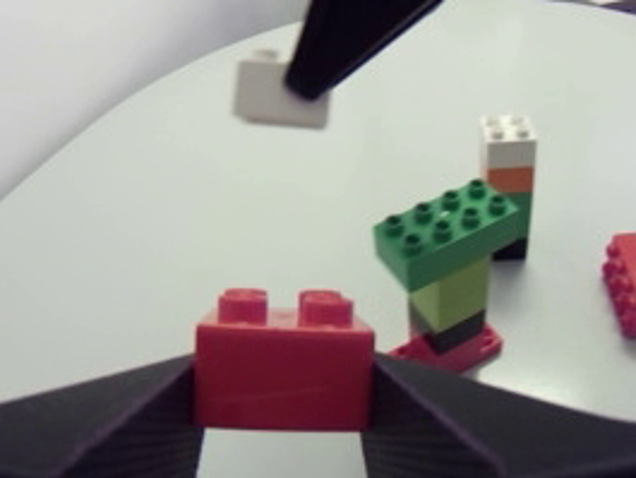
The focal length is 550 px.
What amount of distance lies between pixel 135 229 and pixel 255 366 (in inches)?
15.59

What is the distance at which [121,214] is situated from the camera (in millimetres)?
484

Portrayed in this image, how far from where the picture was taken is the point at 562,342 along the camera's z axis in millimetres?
302

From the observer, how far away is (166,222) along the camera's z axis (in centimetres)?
46.3

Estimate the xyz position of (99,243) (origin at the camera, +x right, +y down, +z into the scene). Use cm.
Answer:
(-19.2, 0.5, 45.4)

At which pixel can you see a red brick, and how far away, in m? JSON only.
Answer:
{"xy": [286, 349], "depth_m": 0.095}

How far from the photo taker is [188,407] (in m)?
0.089

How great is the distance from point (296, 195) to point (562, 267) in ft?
0.738

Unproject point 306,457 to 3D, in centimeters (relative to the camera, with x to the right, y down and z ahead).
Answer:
(-0.5, 11.7, 27.6)

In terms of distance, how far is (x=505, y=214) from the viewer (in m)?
0.241

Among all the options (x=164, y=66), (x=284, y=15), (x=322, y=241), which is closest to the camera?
(x=322, y=241)

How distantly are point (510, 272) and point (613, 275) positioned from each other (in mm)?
72

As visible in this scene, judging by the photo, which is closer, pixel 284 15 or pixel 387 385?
pixel 387 385

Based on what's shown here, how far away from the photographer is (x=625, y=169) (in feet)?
1.361

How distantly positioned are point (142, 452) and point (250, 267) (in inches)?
13.31

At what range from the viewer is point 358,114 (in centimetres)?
55.4

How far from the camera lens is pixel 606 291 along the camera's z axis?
32.4 centimetres

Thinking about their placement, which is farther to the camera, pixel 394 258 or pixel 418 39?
pixel 418 39
